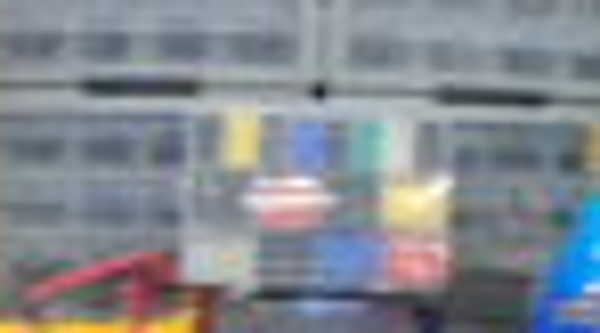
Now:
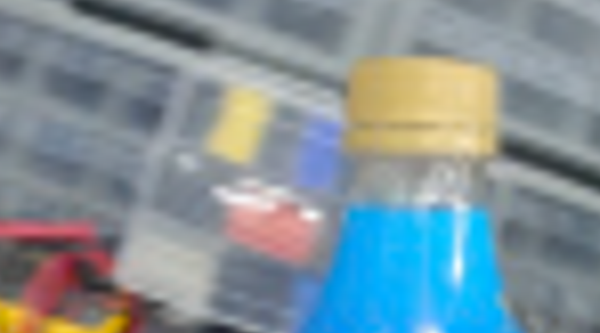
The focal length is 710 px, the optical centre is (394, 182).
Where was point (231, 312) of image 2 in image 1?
[274, 276]
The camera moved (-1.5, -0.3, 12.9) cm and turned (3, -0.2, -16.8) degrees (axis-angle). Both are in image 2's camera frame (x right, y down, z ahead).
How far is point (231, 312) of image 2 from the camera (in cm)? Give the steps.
Same point in image 1: (274, 276)
Lens distortion: small
Corrected for the turn = (274, 276) rotated by (-3, 0.2, 16.8) degrees = (248, 275)
Shift in y = 275 - 312 = -37 px
Pixels from centre = 275 - 182 = 93 px
Depth = (focal length * move down - pixels from centre * move ahead) / shift = (710 * (-0.3) - 93 * 12.9) / (-37) = (-213 - 1199.7) / (-37) = -1412.7 / (-37) = 38.2 cm
